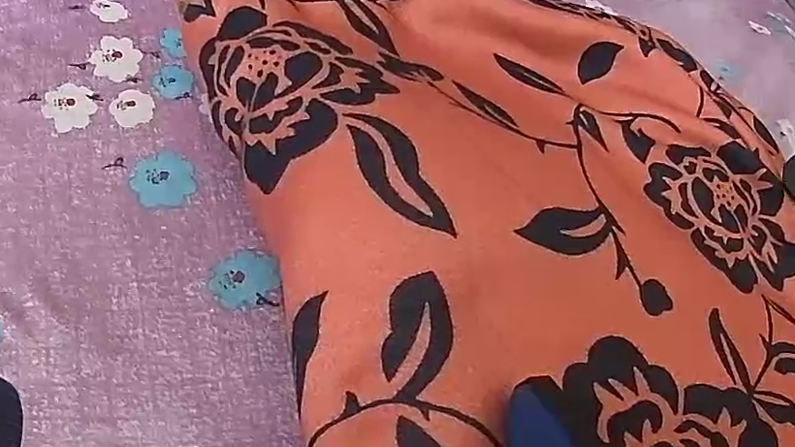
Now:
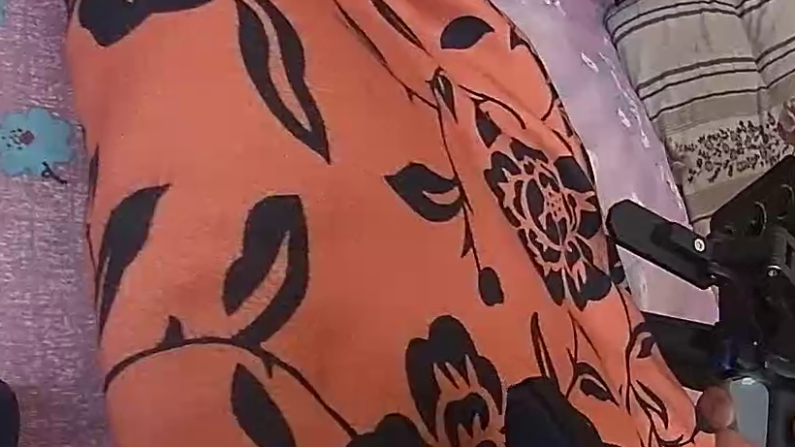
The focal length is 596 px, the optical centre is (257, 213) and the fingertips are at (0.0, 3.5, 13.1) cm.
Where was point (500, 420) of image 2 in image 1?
[676, 420]
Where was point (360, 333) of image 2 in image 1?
[509, 371]
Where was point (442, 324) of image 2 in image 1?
[604, 344]
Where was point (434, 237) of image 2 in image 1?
[582, 268]
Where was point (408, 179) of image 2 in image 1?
[542, 225]
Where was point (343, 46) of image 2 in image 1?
[458, 129]
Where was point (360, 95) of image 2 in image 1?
[478, 168]
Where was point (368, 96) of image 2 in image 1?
[487, 165]
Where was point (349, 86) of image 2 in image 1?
[466, 164]
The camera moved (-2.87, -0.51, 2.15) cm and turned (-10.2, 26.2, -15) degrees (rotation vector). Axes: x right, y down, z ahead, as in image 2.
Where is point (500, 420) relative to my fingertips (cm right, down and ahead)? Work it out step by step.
In image 1: (676, 420)
Lens distortion: too large to triangulate
Depth by eye ≈ 12.0 cm
Right of the camera ≈ 5.5 cm
Down from the camera ≈ 4.6 cm
From the fingertips = (right, down, depth) − fingertips = (5.5, 4.6, 12.0) − (0.0, 3.5, 13.1) = (5.5, 1.1, -1.1) cm
Would closing now pinch that exact spot? no
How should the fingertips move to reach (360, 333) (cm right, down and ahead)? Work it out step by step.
In image 1: (509, 371)
Lens distortion: too large to triangulate
Depth by eye ≈ 10.3 cm
Right of the camera = (x − centre x) × depth ÷ focal length = (360 − 257) × 10.3 ÷ 596 = 1.8 cm
Down from the camera = (y − centre y) × depth ÷ focal length = (333 − 213) × 10.3 ÷ 596 = 2.1 cm
From the fingertips = (right, down, depth) − fingertips = (1.8, 2.1, 10.3) − (0.0, 3.5, 13.1) = (1.8, -1.4, -2.8) cm
Would closing now pinch that exact spot? no
